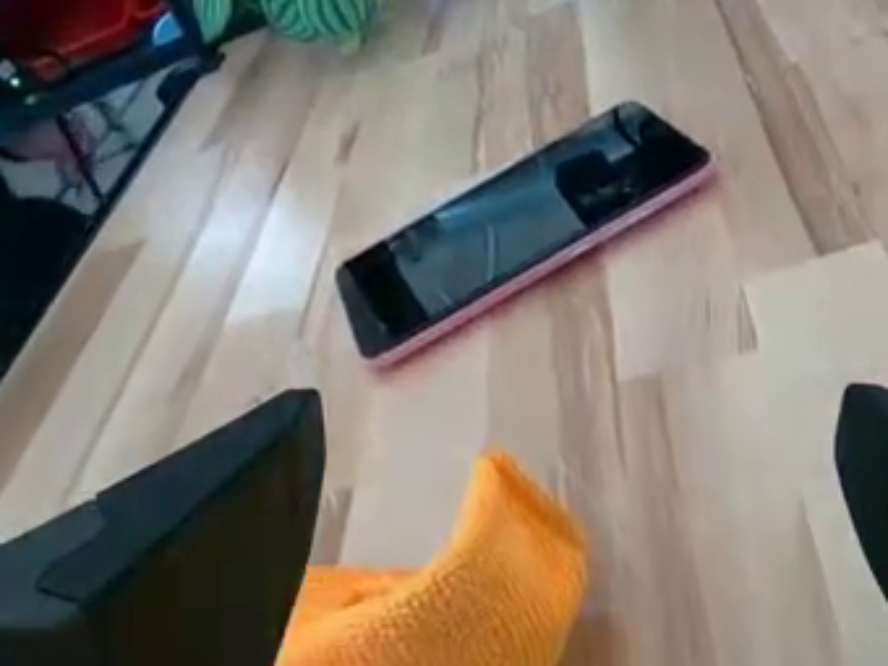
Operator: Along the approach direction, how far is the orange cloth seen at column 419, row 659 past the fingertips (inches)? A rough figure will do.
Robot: 2 in
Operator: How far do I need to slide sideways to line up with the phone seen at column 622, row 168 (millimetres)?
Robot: right by 36 mm
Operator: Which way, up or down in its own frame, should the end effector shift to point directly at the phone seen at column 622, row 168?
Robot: down
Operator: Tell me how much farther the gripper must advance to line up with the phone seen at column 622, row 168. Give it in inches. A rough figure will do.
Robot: 10 in
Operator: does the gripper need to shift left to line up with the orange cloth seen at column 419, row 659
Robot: yes
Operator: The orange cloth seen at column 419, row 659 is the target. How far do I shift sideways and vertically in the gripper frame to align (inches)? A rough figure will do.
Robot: left by 1 in, then down by 3 in
